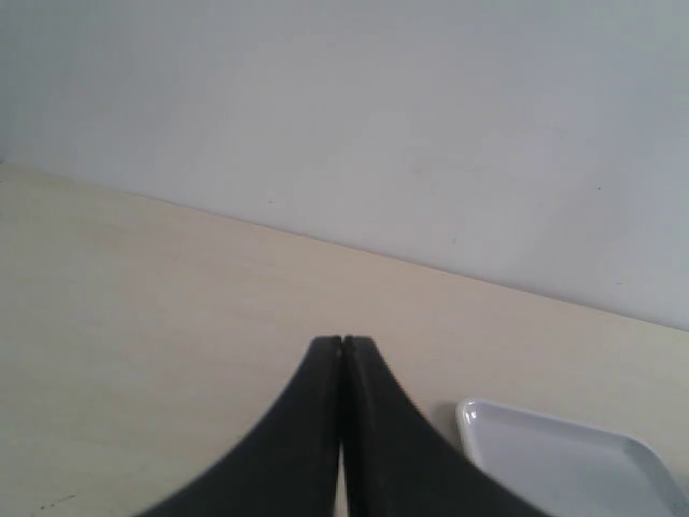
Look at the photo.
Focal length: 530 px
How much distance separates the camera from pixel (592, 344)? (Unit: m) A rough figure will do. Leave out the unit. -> 0.66
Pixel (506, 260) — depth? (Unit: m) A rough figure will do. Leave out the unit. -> 0.74
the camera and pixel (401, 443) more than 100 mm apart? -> No.
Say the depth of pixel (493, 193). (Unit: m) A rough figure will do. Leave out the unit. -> 0.70
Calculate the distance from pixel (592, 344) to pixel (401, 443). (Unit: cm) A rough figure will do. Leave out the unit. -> 66
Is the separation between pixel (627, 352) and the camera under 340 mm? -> No.
